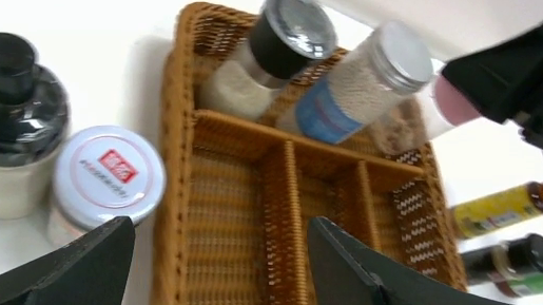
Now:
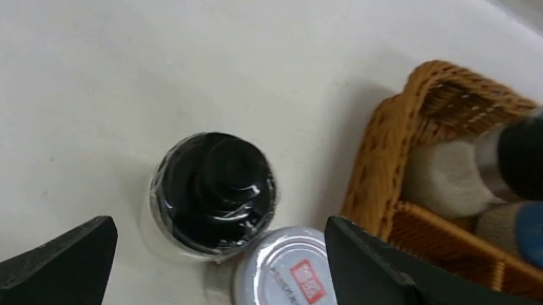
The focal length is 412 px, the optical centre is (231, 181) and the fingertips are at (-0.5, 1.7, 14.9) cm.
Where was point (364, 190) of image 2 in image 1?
[170, 117]
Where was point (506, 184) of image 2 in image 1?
[268, 73]
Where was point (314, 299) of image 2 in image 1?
[128, 178]
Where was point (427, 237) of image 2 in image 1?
[231, 140]
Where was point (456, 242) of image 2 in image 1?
[251, 134]
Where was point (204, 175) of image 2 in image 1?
out of view
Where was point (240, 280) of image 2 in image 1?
[57, 180]
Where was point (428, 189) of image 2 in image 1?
[220, 101]
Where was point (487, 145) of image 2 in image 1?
[244, 50]
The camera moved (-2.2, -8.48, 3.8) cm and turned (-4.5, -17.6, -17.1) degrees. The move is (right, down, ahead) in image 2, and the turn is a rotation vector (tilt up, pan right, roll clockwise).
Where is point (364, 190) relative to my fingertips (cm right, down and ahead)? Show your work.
Match in image 1: (170, 117)
Lens distortion: small
Corrected for the turn = (170, 117) rotated by (4.5, 17.6, 17.1) degrees = (323, 86)
Disparity in y = 86 - 190 = -104 px
Pixels from centre = 86 - 181 = -95 px
Depth = (focal length * move down - pixels from centre * move ahead) / disparity = (412 * (-8.48) - (-95) * 3.8) / (-104) = (-3493.76 - (-361)) / (-104) = -3132.76 / (-104) = 30.1 cm
Right of the camera = (x - centre x) * depth / focal length = (364 - 231) * 30.1 / 412 = 9.7 cm
Down from the camera = (y - centre y) * depth / focal length = (190 - 181) * 30.1 / 412 = 0.7 cm
From the fingertips = (right, down, depth) - fingertips = (9.7, 0.7, 30.1) - (-0.5, 1.7, 14.9) = (10.2, -1.0, 15.2) cm
Would closing now pinch that exact spot? no
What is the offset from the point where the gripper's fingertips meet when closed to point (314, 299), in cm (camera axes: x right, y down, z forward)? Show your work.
Match in image 1: (128, 178)
Lens distortion: small
Corrected for the turn = (128, 178) rotated by (4.5, 17.6, 17.1) degrees = (265, 135)
Disparity in y = 135 - 299 = -164 px
Pixels from centre = 135 - 181 = -46 px
Depth = (focal length * move down - pixels from centre * move ahead) / disparity = (412 * (-8.48) - (-46) * 3.8) / (-164) = (-3493.76 - (-174.8)) / (-164) = -3318.96 / (-164) = 20.2 cm
Right of the camera = (x - centre x) * depth / focal length = (314 - 231) * 20.2 / 412 = 4.1 cm
Down from the camera = (y - centre y) * depth / focal length = (299 - 181) * 20.2 / 412 = 5.8 cm
From the fingertips = (right, down, depth) - fingertips = (4.1, 5.8, 20.2) - (-0.5, 1.7, 14.9) = (4.6, 4.1, 5.3) cm
Would closing now pinch that exact spot? no
